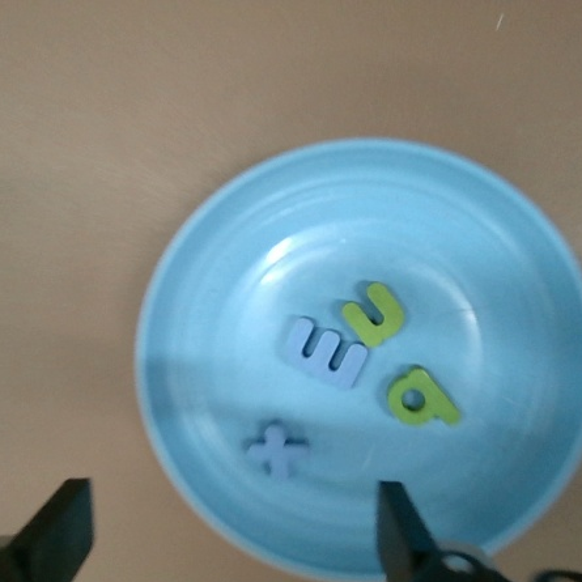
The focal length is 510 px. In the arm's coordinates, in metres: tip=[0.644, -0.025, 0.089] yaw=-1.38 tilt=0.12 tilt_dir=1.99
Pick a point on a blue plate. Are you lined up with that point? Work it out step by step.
Blue plate: at (522, 262)
Spot straight below the gripper: (265, 426)
Gap right in the image ≈ 0.113 m
Gap up in the image ≈ 0.079 m
Image right, in the arm's axes = (cos(yaw), sin(yaw)) = (cos(-1.38), sin(-1.38)) = (0.190, -0.982)
Image up, in the arm's axes = (-sin(yaw), cos(yaw)) = (0.982, 0.190)
Move = gap right × image right + gap up × image up = 0.113 × (0.190, -0.982) + 0.079 × (0.982, 0.190) = (0.099, -0.096) m
New position = tip + move = (0.644, -0.025) + (0.099, -0.096) = (0.743, -0.121) m
Length of the move = √(0.099² + (-0.096)²) = 0.138 m
Lined up (within 0.02 m)? 0.138 ≥ 0.02, so no
